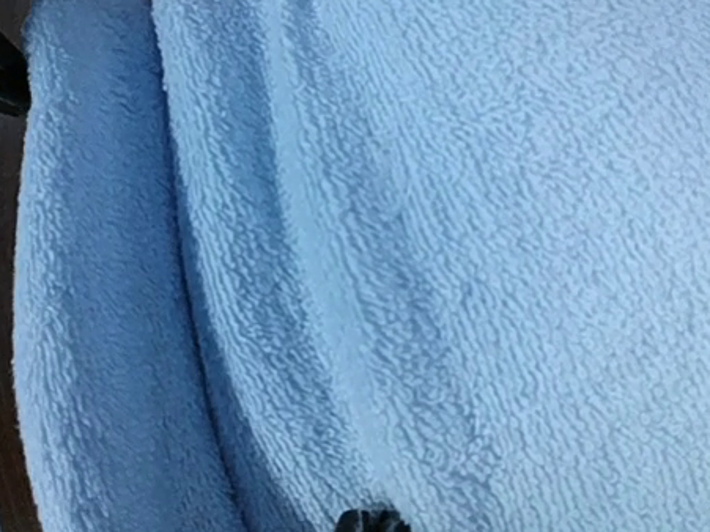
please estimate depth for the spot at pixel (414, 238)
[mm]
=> 86mm
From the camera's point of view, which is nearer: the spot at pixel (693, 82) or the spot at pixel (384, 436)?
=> The spot at pixel (693, 82)
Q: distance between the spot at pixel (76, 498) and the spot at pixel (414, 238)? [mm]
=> 77mm
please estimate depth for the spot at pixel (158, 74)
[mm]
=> 115mm
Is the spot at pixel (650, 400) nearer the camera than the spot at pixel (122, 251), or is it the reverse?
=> The spot at pixel (650, 400)
